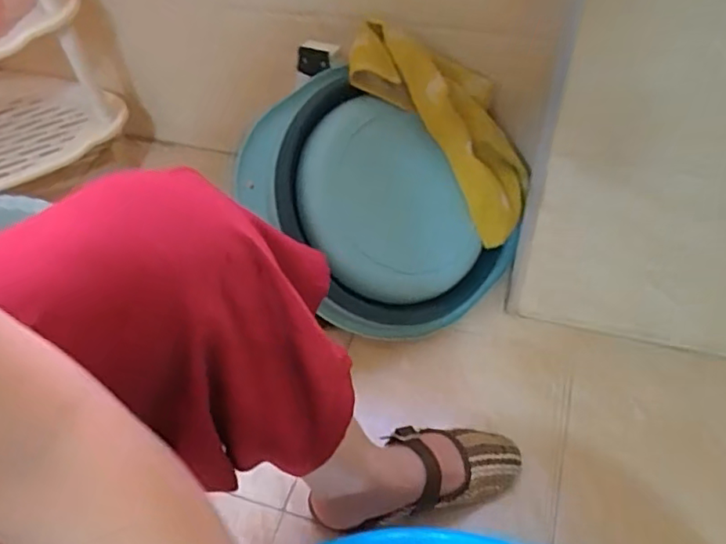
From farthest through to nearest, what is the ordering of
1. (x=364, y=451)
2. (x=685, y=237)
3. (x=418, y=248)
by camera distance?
(x=418, y=248), (x=685, y=237), (x=364, y=451)

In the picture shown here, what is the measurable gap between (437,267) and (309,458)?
1.160 ft

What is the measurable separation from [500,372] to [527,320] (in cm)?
9.5

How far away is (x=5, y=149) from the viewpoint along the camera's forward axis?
3.428 ft

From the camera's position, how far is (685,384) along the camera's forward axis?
71.8 cm

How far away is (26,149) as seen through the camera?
1.045m

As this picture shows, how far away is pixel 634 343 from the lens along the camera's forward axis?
79.3 centimetres

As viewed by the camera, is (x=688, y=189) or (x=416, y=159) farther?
(x=416, y=159)

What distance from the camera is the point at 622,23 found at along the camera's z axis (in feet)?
2.189

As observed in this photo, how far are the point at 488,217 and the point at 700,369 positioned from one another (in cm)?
32.6

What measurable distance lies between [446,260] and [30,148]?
77.7cm

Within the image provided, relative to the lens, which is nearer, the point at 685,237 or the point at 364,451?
the point at 364,451

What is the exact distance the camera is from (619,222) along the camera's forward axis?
66.6 cm

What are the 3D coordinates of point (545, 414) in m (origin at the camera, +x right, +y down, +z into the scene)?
(0.228, 0.178, 0.731)

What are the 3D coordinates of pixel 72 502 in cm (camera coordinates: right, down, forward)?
(-11.5, 9.1, 23.2)

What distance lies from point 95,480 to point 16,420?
0.040m

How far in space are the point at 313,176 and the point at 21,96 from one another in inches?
26.46

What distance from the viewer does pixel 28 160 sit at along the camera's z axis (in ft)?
3.403

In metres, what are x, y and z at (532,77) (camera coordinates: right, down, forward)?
(0.252, -0.289, 0.867)

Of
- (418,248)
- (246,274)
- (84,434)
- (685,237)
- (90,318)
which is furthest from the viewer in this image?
(418,248)

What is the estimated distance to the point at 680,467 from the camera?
675mm

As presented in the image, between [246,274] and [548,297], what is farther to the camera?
[548,297]

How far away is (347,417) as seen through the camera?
18.44 inches
